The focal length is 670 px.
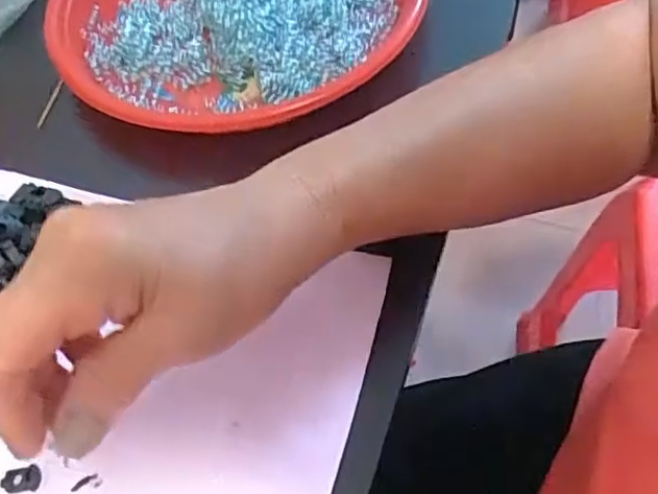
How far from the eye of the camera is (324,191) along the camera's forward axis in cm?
25.3

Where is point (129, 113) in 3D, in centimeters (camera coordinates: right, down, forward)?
(-11.0, -7.4, 36.2)

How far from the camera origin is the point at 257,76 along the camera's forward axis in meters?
0.39

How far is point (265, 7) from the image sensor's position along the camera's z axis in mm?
401

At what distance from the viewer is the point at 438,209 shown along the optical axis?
0.29 m

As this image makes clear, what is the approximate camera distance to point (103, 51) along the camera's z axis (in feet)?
1.36

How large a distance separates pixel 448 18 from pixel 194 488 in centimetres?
35.9

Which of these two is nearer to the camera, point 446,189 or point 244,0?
point 446,189

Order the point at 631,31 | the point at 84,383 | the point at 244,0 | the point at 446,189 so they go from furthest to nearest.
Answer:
the point at 244,0, the point at 631,31, the point at 446,189, the point at 84,383

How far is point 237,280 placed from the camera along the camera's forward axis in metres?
0.22

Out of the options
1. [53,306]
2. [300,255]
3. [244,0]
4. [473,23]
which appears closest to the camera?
[53,306]

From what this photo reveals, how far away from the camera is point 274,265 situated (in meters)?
0.24

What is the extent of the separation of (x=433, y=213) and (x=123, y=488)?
17.5 centimetres

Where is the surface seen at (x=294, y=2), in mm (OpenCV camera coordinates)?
(-21, -150, 405)

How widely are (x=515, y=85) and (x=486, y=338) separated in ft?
2.54

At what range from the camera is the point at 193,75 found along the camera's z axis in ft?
1.32

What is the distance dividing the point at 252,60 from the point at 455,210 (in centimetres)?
16.9

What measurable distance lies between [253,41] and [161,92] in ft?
0.21

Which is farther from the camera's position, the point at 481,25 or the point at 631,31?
the point at 481,25

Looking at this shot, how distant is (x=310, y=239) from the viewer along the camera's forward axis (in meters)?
0.25

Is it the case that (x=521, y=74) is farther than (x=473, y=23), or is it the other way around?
(x=473, y=23)

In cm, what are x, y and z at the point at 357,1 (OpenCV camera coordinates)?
(1.8, -15.5, 41.9)

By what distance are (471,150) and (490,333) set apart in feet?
2.55
